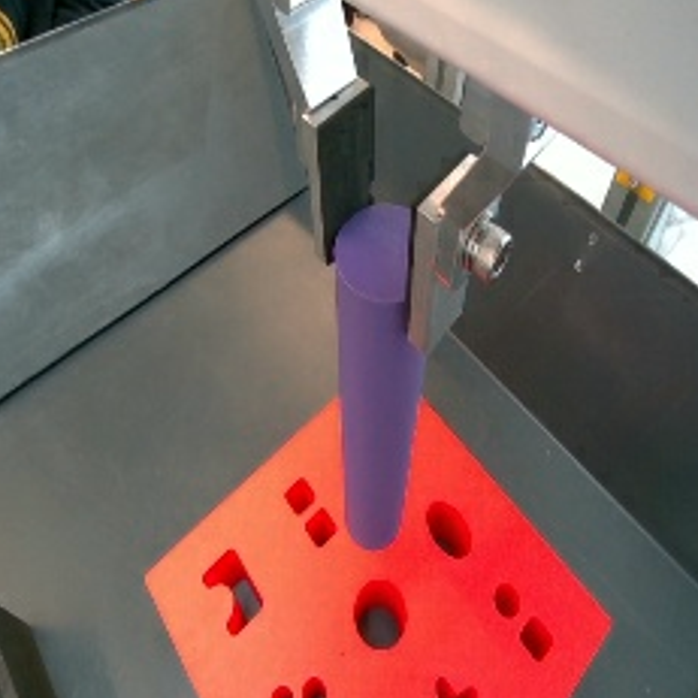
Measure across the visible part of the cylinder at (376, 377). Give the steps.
Real span ≈ 3.0 cm
Opposite edges: (339, 379), (420, 375)
Span in pixels = √((420 − 339)² + (379 − 375)²) = 81 px
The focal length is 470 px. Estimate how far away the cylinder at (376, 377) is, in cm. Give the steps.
Distance from the camera = focal length × real span ÷ span in pixels = 470 × 3.0 ÷ 81 = 17.4 cm
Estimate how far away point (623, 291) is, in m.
0.352
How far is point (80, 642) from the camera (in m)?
0.350
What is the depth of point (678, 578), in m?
0.381
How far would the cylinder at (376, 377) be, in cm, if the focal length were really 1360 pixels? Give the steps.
Distance from the camera = focal length × real span ÷ span in pixels = 1360 × 3.0 ÷ 81 = 50.4 cm
